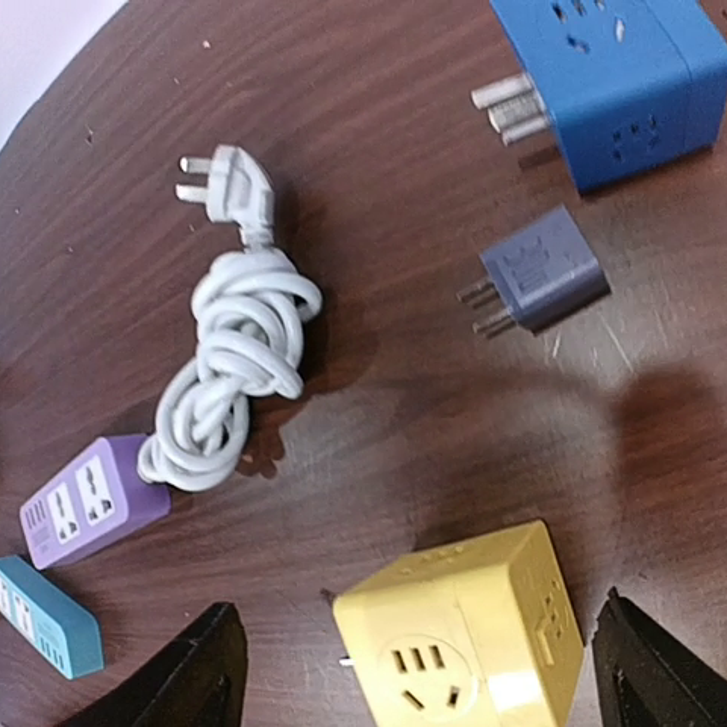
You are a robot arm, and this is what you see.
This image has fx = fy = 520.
<question>Going straight to the blue cube socket from the yellow cube at (465, 644), does the wrist move toward the image's right or left side?</question>
<answer>Right</answer>
<question>Drawing a vertical line through the blue cube socket, how many of the yellow cube at (465, 644) and the blue cube socket lie strictly to its left in the picture: one or none?</question>
<answer>One</answer>
